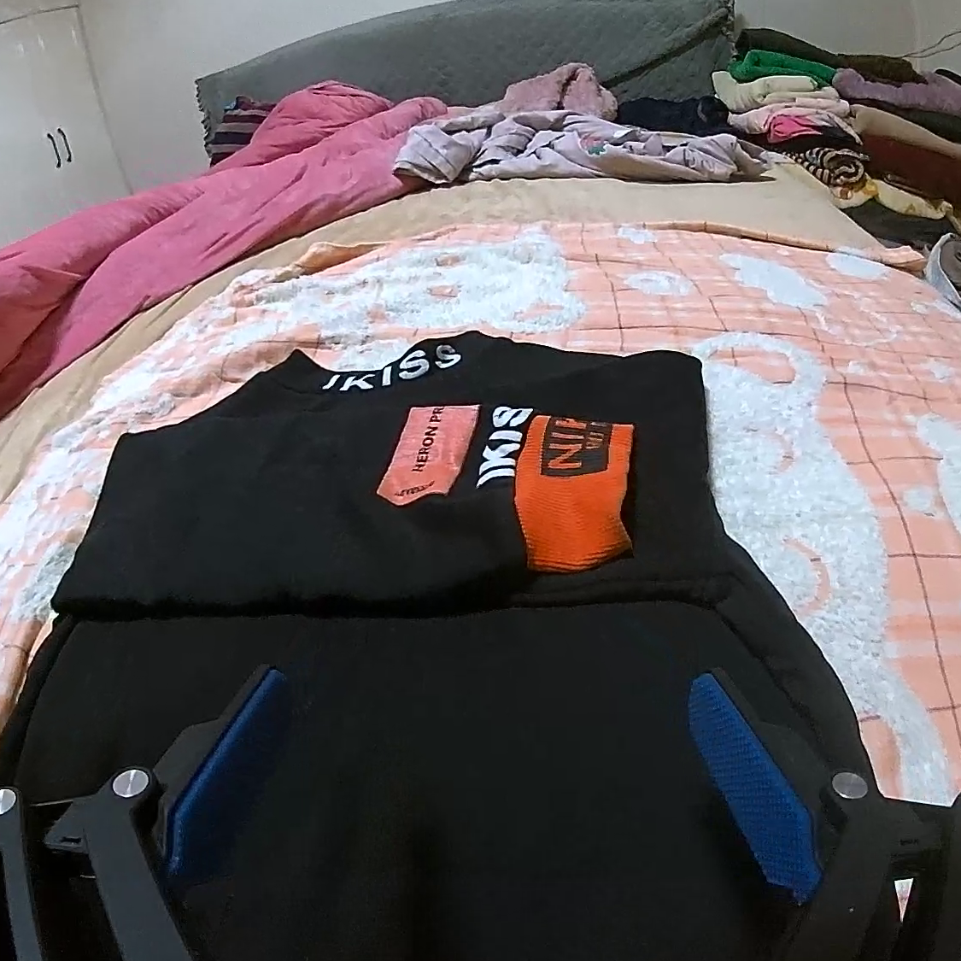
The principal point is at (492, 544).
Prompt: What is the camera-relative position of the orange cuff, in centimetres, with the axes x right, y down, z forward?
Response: (3.7, -3.0, 23.7)

